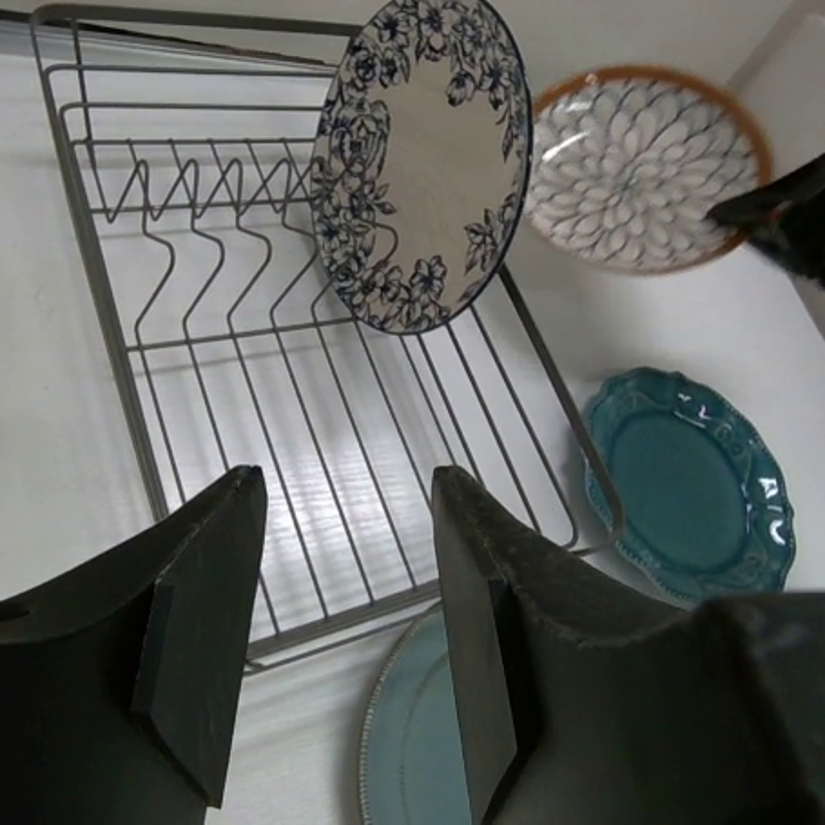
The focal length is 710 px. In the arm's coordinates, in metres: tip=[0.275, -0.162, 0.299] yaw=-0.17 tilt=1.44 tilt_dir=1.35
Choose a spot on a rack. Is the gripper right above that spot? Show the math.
Rack: at (242, 363)
Where the gripper would land: (182, 685)
Gap right in the image: about 0.013 m
Gap up in the image: about 0.203 m
Image right, in the arm's axes = (cos(yaw), sin(yaw)) = (cos(-0.17), sin(-0.17)) = (0.986, -0.169)
Image up, in the arm's axes = (-sin(yaw), cos(yaw)) = (0.169, 0.986)
Move = gap right * image right + gap up * image up = 0.013 * (0.986, -0.169) + 0.203 * (0.169, 0.986) = (0.047, 0.198) m
Goal = tip + move = (0.275, -0.162) + (0.047, 0.198) = (0.322, 0.036) m
Distance to move = sqrt(0.047^2 + 0.198^2) = 0.204 m
Lined up (within 0.02 m)? 0.204 >= 0.02, so no
